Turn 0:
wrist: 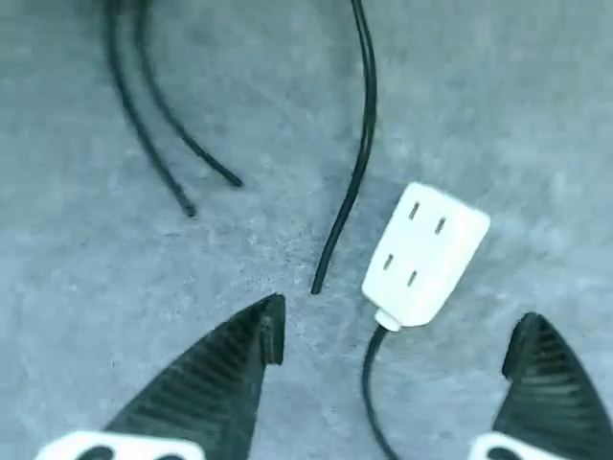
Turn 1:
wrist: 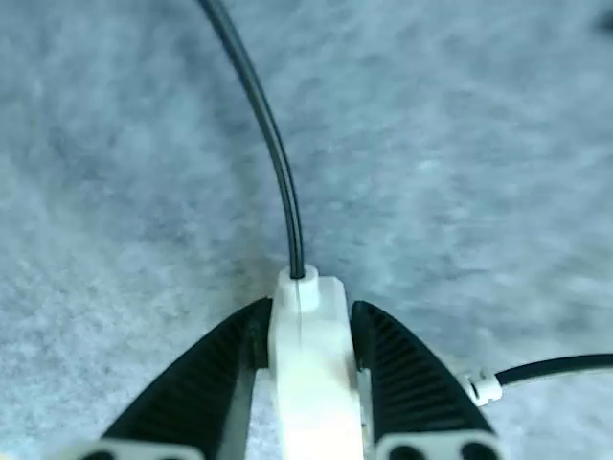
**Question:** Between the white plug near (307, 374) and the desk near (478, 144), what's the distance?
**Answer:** ~2.7 inches

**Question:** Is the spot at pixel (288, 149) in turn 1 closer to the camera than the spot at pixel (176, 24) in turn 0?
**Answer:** yes

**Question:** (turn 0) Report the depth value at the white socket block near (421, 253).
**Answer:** ~6.5 inches

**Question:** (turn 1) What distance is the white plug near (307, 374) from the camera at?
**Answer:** ~4.1 inches

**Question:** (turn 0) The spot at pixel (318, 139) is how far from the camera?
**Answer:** ~7.3 inches

